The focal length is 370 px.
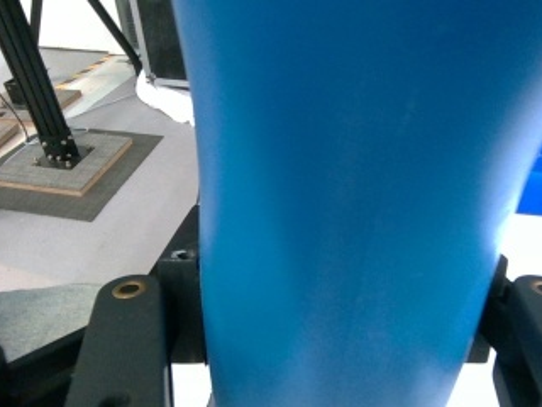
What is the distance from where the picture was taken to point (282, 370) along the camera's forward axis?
0.067 m

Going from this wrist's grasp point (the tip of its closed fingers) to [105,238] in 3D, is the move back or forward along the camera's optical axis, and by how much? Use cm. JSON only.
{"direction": "forward", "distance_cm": 109.4}

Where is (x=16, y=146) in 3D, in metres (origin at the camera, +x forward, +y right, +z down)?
(1.630, -1.115, -0.249)

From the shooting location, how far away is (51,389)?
6.5 cm

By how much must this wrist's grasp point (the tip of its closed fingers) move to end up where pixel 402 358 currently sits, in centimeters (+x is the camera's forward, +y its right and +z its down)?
(-4.8, 1.1, 2.1)

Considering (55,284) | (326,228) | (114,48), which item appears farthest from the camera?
(114,48)

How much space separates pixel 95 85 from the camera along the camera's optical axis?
221.1 cm

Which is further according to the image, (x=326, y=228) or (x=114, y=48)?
(x=114, y=48)

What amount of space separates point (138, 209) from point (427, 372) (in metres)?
1.342

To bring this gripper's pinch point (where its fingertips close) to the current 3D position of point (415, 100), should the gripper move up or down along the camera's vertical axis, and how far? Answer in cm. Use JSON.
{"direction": "up", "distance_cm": 1.8}

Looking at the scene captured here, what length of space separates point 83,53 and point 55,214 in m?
1.877

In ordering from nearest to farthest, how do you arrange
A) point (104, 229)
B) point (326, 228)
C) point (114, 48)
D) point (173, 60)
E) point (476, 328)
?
1. point (326, 228)
2. point (476, 328)
3. point (104, 229)
4. point (173, 60)
5. point (114, 48)

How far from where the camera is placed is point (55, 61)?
2.546m

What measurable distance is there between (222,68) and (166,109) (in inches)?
79.14

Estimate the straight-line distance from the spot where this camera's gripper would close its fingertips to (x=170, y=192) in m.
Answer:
1.339

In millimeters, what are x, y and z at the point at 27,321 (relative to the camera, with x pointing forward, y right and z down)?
(342, -223, 108)

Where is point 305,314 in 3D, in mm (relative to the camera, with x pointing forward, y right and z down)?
(59, 6, 18)

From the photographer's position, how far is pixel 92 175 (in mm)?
1453

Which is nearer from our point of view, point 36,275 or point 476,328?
point 476,328

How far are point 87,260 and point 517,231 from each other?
1.145 meters

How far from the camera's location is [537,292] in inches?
2.71

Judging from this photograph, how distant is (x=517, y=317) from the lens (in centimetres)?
6.6

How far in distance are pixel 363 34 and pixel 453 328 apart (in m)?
0.053

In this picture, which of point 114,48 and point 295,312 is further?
point 114,48

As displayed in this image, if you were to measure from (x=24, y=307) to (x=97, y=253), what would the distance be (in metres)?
0.856

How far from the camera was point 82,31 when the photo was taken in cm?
274.0

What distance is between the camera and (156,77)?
2078mm
